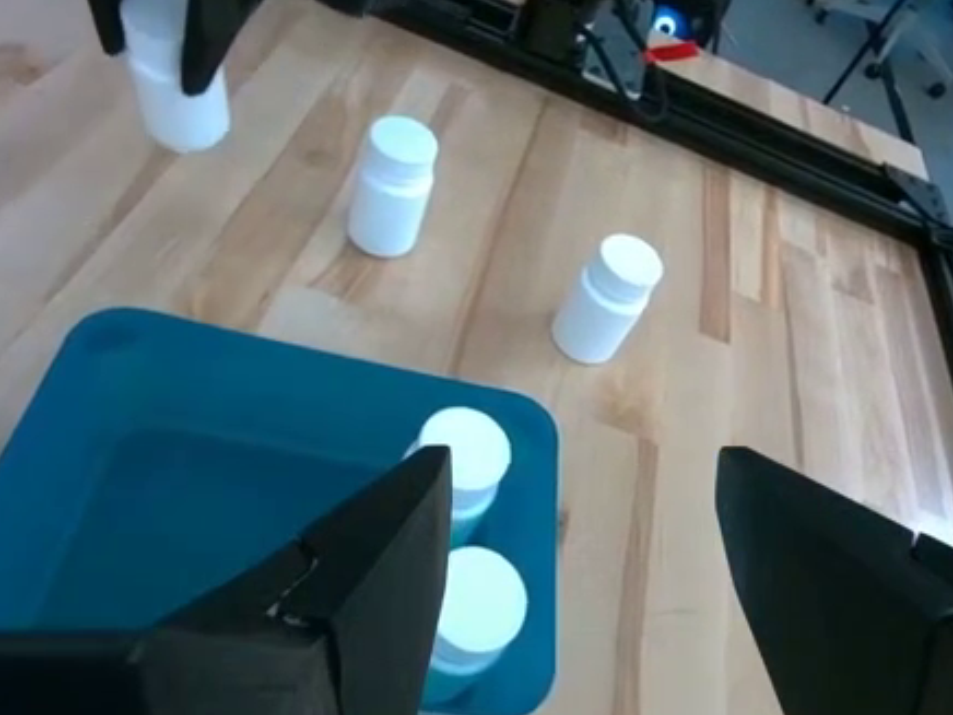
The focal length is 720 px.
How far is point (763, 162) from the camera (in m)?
0.593
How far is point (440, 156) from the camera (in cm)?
48.2
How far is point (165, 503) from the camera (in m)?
0.292
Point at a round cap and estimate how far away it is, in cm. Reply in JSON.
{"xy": [486, 595], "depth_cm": 24.0}
